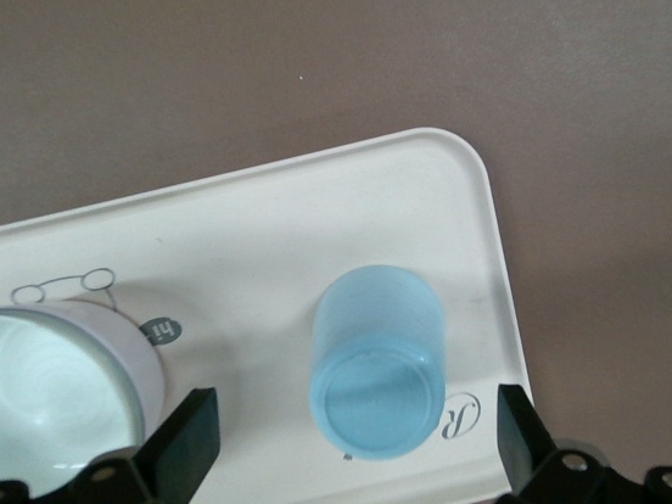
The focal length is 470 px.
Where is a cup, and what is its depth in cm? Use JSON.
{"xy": [378, 378], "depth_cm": 18.9}
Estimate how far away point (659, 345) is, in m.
0.280
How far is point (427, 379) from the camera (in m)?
0.191
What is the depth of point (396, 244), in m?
0.265
